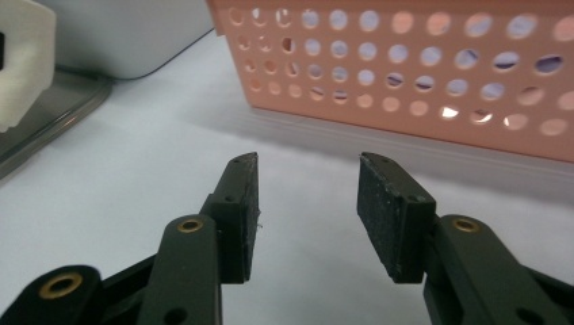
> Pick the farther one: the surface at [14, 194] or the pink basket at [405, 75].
That would be the surface at [14, 194].
